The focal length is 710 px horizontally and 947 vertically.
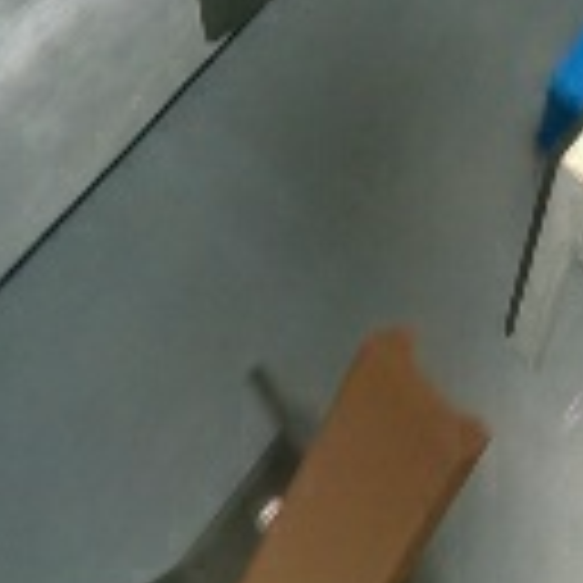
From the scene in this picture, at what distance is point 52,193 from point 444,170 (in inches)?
8.98

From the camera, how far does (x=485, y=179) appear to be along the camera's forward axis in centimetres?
38.9

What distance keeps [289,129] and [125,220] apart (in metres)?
0.105

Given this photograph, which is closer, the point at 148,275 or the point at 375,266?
the point at 375,266

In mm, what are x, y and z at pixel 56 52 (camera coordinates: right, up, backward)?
(-134, 104, -416)

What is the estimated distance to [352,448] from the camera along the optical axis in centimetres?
25.6

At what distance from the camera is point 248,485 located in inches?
14.06

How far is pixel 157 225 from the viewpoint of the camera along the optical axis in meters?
0.421

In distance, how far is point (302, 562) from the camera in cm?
27.2

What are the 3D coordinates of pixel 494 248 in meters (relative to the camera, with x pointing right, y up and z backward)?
(0.109, 0.018, -0.376)

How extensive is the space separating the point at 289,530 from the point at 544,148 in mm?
221

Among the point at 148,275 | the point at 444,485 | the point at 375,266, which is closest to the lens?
the point at 444,485

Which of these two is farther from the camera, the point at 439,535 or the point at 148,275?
the point at 148,275

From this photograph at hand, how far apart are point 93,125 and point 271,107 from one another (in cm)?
10.5

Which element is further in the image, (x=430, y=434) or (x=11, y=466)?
(x=11, y=466)

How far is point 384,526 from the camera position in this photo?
0.816 feet

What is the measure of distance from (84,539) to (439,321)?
202 millimetres

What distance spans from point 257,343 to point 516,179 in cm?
15.8

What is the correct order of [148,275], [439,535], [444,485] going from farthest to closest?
1. [148,275]
2. [439,535]
3. [444,485]

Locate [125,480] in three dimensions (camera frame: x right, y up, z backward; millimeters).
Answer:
(-86, -74, -379)

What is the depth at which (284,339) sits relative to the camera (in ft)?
1.261

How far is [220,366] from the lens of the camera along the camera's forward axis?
38.7 cm

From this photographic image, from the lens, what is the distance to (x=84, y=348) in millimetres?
407
